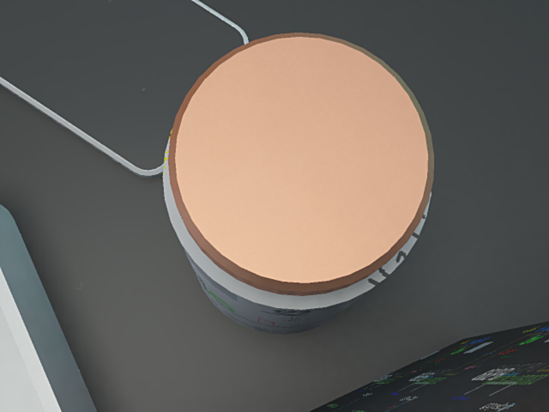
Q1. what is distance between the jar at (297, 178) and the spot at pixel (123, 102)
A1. 17.2cm

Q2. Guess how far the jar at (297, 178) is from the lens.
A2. 22.8cm

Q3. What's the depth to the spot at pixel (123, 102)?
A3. 38.1cm

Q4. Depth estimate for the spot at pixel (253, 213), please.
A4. 22.6cm

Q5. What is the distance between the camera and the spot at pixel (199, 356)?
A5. 37.0cm

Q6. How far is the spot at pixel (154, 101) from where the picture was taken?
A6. 38.1cm

